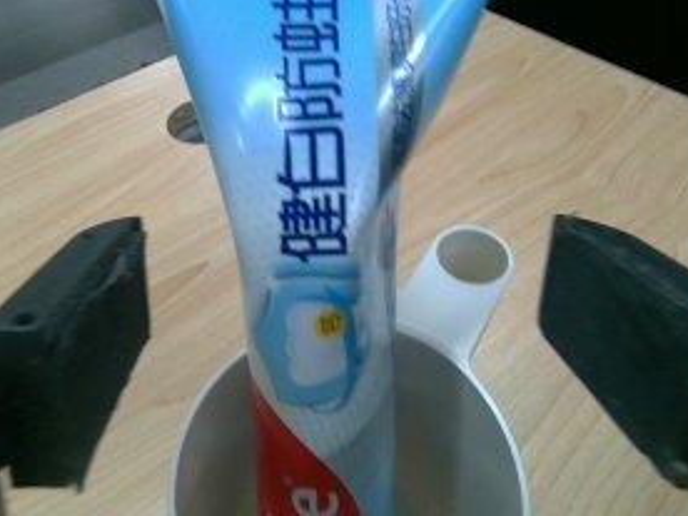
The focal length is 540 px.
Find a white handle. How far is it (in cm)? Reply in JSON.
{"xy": [449, 295], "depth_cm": 14.0}
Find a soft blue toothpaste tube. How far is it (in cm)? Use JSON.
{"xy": [320, 11], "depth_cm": 8.7}
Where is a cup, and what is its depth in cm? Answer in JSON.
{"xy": [459, 472], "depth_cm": 14.1}
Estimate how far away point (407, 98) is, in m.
0.087
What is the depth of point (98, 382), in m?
0.077
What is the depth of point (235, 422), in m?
0.139
